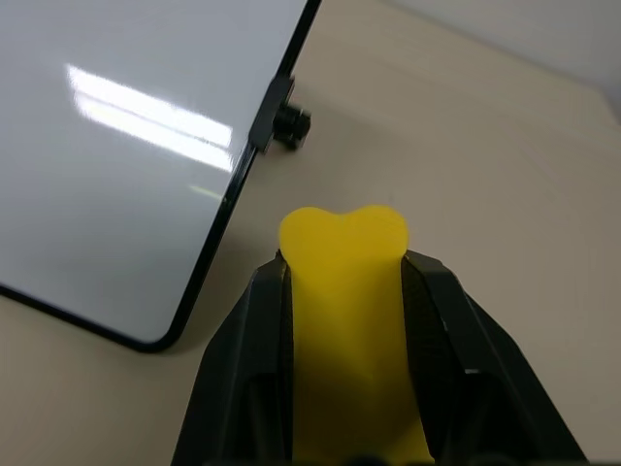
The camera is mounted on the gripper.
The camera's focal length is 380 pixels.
> Estimate how far from the lens the spot at (310, 237) is. Round it. Tell me briefly.
The camera depth at the spot at (310, 237) is 9 centimeters.
> Estimate how far from the lens the eraser @ (343, 291) is. Round it. Tell me briefly.
The camera depth at the eraser @ (343, 291) is 9 centimeters.
> Estimate how far from the lens the spot at (393, 449) is. Round it. Tell me briefly.
The camera depth at the spot at (393, 449) is 8 centimeters.
> Estimate how far from the lens the spot at (281, 415) is. Round it. Tell me briefly.
The camera depth at the spot at (281, 415) is 6 centimeters.
